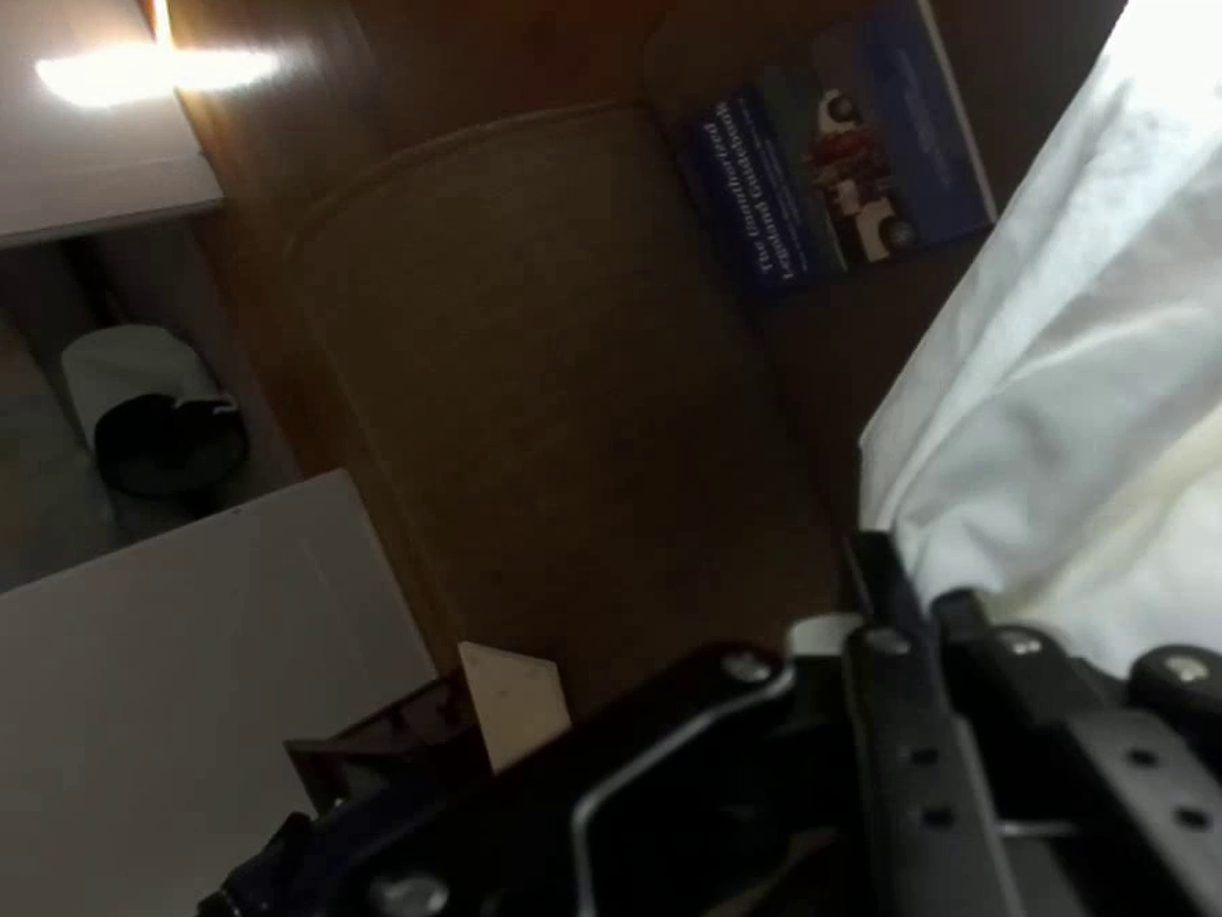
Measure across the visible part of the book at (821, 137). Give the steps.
Actual size ≈ 15.1 cm
Edges: (796, 60), (864, 264)
Apparent size = √((864 − 796)² + (264 − 60)²) = 215 px
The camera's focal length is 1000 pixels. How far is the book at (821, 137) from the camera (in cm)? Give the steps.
Distance from the camera = focal length × actual size ÷ apparent size = 1000 × 15.1 ÷ 215 = 70.2 cm
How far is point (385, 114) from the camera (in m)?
1.94
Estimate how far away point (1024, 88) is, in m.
0.62
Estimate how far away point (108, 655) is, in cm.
229.4
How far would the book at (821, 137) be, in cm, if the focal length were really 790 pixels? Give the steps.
Distance from the camera = focal length × actual size ÷ apparent size = 790 × 15.1 ÷ 215 = 55.5 cm
